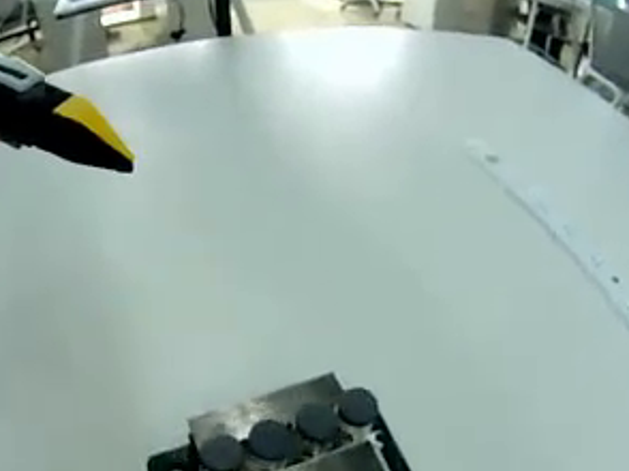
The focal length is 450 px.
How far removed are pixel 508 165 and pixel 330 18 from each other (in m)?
3.677

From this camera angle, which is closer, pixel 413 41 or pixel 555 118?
pixel 555 118

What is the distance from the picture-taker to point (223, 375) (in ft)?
0.866

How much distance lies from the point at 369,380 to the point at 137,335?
15.4cm

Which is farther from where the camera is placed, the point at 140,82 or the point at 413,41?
the point at 413,41

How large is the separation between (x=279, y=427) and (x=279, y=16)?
3.961 metres

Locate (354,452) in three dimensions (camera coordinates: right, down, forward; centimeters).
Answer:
(2.2, 9.8, 19.3)

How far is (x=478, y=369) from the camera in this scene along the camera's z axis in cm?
29.2

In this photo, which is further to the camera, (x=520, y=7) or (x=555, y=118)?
(x=520, y=7)

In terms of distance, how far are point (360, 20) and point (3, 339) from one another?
4.110 metres

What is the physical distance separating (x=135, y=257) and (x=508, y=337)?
0.955 feet

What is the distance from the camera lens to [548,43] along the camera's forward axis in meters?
3.455

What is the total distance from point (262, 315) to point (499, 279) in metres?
0.204

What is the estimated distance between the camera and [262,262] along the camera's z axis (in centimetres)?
34.1

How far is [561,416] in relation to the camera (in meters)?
0.272

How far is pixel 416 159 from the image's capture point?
0.484m

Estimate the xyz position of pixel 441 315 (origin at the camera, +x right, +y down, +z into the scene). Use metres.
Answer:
(0.095, 0.055, 0.323)

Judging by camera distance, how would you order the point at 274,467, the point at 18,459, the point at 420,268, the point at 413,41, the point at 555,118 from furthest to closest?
the point at 413,41 > the point at 555,118 > the point at 420,268 > the point at 18,459 > the point at 274,467

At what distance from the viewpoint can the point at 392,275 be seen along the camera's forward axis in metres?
0.348

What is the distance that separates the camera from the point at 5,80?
0.575ft

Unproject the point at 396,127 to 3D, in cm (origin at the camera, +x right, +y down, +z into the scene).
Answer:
(10.3, -13.1, 53.7)

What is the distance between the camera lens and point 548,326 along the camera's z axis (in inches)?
13.08

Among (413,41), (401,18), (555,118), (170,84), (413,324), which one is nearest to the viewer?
(413,324)
